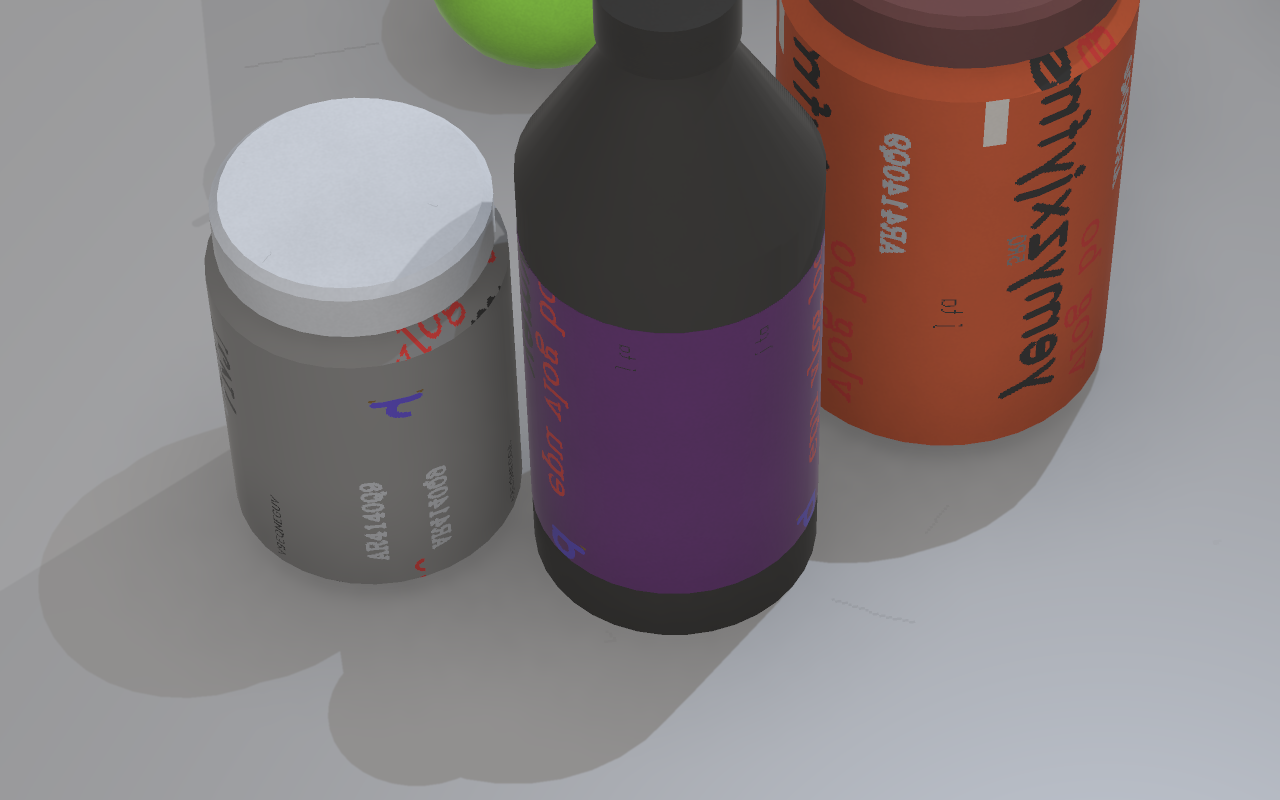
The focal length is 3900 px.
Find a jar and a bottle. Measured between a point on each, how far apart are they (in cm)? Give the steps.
Jar: at (365, 340), depth ≈ 82.9 cm
Bottle: at (672, 321), depth ≈ 80.3 cm
Difference in the image plane ≈ 6.5 cm
Depth difference = 82.9 − 80.3 = 2.6 cm
Distance = √(difference in the image plane² + depth difference²) = √(6.5² + 2.6²) = 7.0 cm
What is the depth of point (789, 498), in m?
0.864
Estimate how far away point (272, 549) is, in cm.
89.0
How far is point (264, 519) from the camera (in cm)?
88.4
